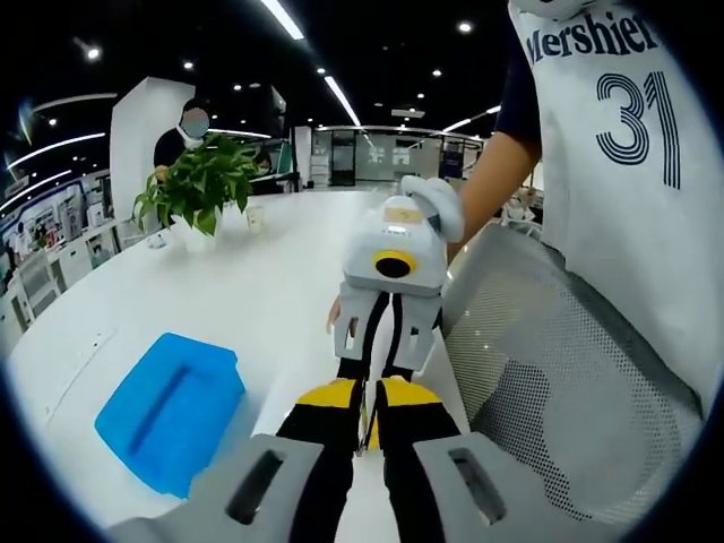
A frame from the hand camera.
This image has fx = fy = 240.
Q1. Depth of the spot at column 348, row 337 from the viewer?
[1] 0.09 m [2] 0.18 m [3] 0.04 m [4] 0.02 m
A1. 2

Q2. Find the depth of the spot at column 306, row 170.
[1] 5.16 m [2] 7.25 m
A2. 1

Q3. I'd like the distance from the camera to the spot at column 481, row 207.
[1] 0.52 m [2] 0.27 m
A3. 2

Q4. Measure the straight-line distance from the spot at column 306, row 170 to the spot at column 481, row 207.
[1] 8.73 m [2] 5.62 m
A4. 2

Q5. how far the spot at column 330, row 157 from the spot at column 549, row 337
[1] 11.18 m [2] 5.68 m [3] 4.05 m [4] 7.97 m
A5. 2

Q6. Am I right that the spot at column 549, row 337 is closer to the camera than the spot at column 333, row 110, or not?
[1] Yes [2] No
A6. 1

Q7. need distance the spot at column 458, row 162 to the spot at column 348, row 337
[1] 10.88 m [2] 5.98 m [3] 19.78 m
A7. 2

